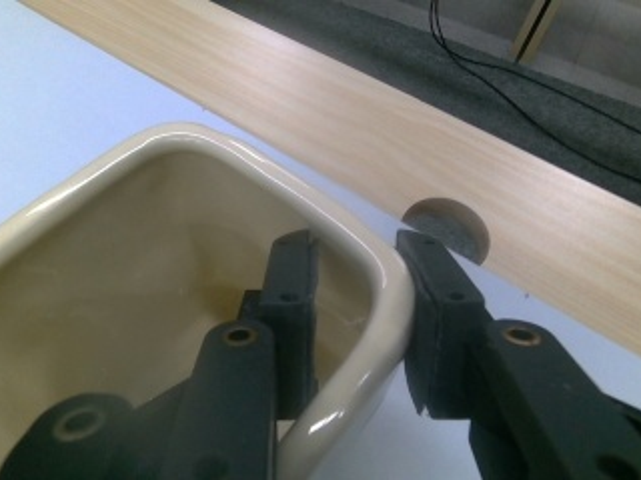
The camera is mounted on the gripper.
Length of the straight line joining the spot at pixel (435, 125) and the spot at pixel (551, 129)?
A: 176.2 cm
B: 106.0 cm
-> B
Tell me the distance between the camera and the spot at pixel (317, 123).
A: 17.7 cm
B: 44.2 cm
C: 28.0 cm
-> C
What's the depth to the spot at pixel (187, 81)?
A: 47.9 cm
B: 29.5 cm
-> B
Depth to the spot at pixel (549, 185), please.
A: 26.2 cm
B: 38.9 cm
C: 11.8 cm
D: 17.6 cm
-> A
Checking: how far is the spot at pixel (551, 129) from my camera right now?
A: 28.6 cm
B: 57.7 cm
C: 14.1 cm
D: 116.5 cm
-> D
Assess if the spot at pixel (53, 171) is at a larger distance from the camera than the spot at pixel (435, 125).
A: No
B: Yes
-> A
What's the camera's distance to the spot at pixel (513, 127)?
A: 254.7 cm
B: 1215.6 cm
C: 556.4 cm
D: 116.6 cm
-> D
